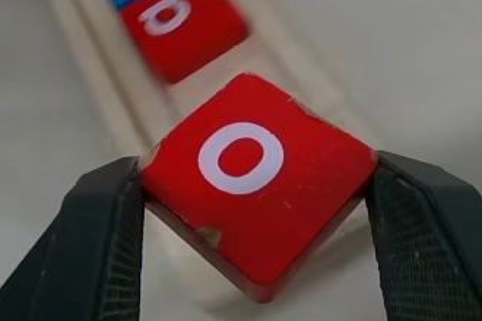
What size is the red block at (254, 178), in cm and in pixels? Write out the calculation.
True span ≈ 3.1 cm
Edge pixels: (194, 245), (312, 114)
Span in pixels = √((312 - 194)² + (245 - 114)²) = 176 px
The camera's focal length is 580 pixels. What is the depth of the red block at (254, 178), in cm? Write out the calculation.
Depth = focal length × true span / span in pixels = 580 × 3.1 / 176 = 10.2 cm
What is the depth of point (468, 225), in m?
0.07
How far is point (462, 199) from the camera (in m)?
0.08
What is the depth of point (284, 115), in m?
0.10
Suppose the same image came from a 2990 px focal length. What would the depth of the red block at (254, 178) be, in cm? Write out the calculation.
Depth = focal length × true span / span in pixels = 2990 × 3.1 / 176 = 52.7 cm
